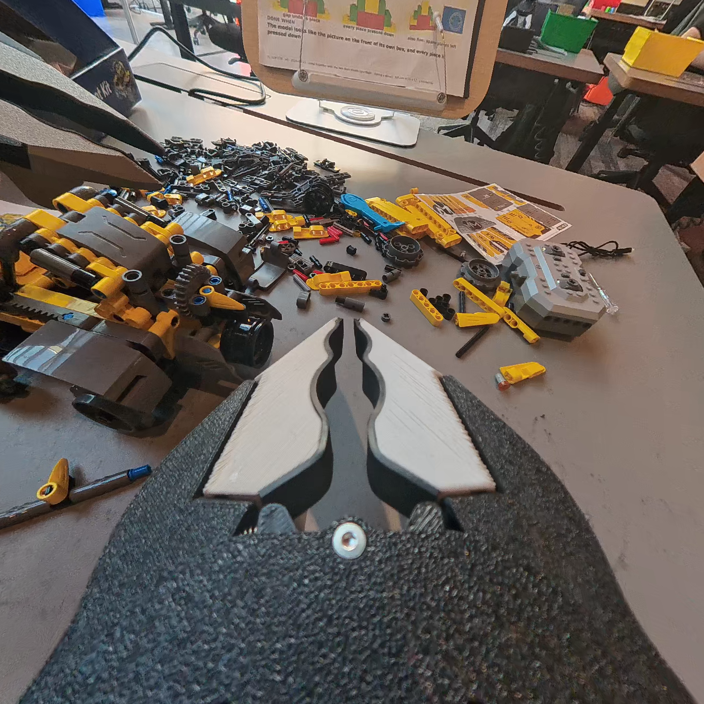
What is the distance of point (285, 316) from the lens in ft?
0.774

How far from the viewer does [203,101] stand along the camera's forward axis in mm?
502

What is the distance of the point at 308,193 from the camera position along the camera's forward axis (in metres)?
0.306

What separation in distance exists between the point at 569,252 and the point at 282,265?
0.889 feet

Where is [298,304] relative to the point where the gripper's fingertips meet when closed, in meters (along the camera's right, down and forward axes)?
(-0.043, -0.025, 0.087)

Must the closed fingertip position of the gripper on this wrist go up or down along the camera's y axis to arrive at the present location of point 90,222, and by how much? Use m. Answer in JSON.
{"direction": "up", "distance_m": 0.046}

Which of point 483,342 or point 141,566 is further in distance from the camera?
point 483,342

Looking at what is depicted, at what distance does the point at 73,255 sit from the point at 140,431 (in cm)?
9.4

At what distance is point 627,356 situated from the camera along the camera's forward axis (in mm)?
256

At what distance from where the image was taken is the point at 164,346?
0.153 meters

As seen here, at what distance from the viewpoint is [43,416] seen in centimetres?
16.8

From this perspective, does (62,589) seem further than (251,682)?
Yes

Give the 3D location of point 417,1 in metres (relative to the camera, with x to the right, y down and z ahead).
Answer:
(0.085, -0.451, 0.380)

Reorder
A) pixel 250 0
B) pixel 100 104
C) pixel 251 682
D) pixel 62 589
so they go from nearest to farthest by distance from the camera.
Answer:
pixel 251 682, pixel 62 589, pixel 100 104, pixel 250 0

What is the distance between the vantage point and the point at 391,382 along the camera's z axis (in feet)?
0.311

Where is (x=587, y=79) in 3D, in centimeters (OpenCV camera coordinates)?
(90.7, -105.0, 113.9)

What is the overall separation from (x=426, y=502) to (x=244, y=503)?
0.127 feet

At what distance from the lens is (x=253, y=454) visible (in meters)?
0.071

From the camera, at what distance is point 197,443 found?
2.90 inches

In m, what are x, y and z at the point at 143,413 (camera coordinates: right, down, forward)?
(-0.107, 0.032, 0.152)

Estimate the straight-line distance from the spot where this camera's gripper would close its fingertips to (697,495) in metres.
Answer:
0.246

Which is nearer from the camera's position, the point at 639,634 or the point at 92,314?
the point at 639,634

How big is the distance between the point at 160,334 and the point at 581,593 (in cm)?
17.4

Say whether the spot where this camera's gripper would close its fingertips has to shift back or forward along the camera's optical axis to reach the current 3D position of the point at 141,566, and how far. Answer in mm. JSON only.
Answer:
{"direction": "back", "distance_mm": 101}

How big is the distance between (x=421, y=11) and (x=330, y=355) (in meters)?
0.533

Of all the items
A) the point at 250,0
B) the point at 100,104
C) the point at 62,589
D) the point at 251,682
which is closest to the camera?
the point at 251,682

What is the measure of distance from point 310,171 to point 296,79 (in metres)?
0.136
